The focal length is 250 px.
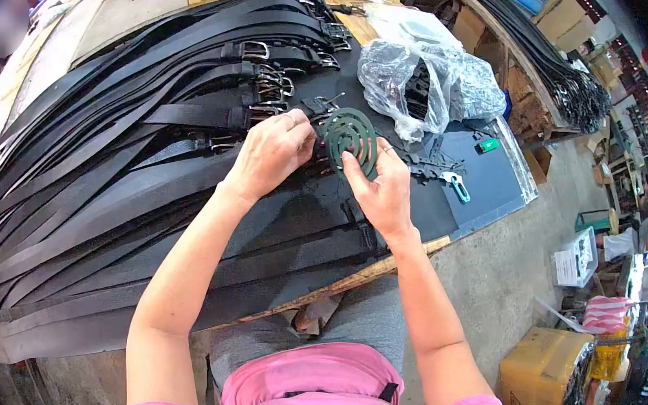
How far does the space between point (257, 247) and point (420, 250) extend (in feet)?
0.744

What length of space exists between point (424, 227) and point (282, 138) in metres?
0.282

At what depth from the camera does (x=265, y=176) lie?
10.93 inches

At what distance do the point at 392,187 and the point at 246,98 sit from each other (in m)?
0.261

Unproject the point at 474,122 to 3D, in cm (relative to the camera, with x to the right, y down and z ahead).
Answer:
(36.3, -20.0, 50.4)

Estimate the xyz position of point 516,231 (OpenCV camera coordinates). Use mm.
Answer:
(1403, 160, 1419)

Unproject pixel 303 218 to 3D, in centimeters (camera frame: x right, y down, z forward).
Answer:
(-3.1, 2.4, 37.1)

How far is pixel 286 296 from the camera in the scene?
1.138 feet

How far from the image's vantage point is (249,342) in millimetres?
374

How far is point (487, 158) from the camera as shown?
0.474m

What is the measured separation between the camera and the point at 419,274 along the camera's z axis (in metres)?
0.288

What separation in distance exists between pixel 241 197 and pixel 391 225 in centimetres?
17.5

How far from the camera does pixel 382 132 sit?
43.8 centimetres

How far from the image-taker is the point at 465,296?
3.966ft

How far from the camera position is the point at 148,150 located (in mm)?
341

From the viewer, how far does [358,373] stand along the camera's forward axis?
312 mm

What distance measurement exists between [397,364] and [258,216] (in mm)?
384
